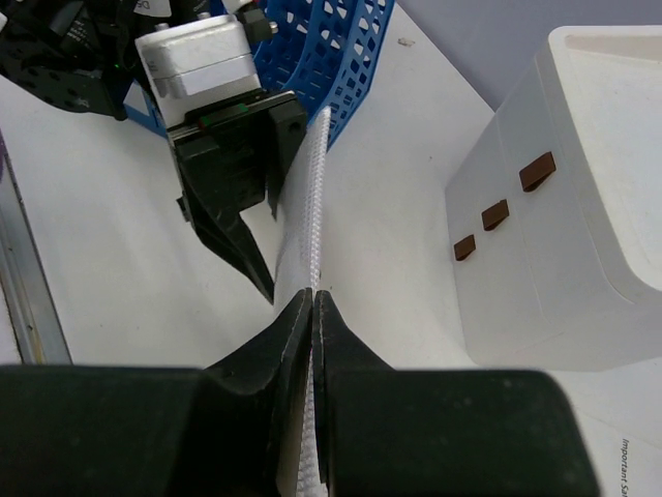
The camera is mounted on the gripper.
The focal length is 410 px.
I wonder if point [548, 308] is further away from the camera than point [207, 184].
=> yes
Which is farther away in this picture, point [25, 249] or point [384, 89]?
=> point [384, 89]
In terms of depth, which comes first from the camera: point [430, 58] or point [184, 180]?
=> point [184, 180]
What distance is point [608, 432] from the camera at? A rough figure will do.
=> about 47 centimeters
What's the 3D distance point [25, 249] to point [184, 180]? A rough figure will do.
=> about 36 centimeters
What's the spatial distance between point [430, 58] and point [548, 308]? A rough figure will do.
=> about 56 centimeters
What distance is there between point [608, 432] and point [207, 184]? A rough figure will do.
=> about 52 centimeters
